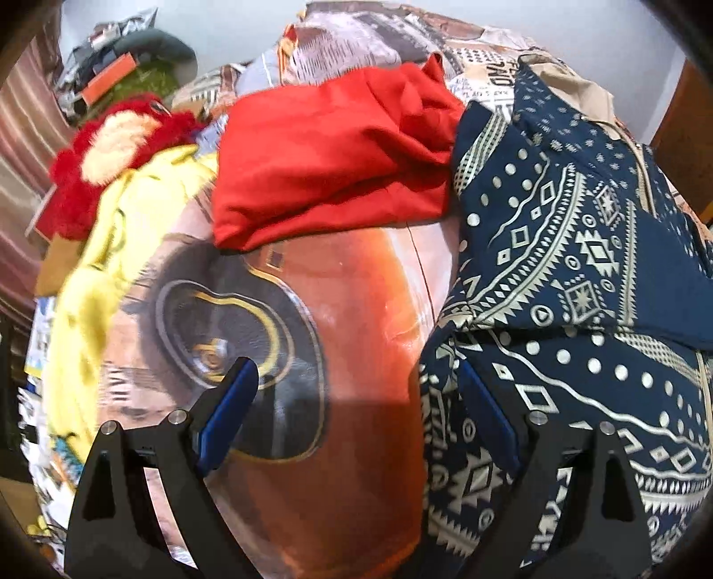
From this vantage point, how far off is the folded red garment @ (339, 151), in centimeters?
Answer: 17.2 cm.
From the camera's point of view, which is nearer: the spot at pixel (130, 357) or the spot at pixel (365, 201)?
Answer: The spot at pixel (130, 357).
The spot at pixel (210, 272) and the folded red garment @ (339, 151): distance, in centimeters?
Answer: 12.5 cm.
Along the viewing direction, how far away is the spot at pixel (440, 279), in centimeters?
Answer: 18.3 cm.
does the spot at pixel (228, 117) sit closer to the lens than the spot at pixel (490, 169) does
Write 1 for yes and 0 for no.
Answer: 0
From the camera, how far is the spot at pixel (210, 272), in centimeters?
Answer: 17.8 cm.
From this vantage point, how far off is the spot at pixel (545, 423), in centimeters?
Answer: 6.1 cm.
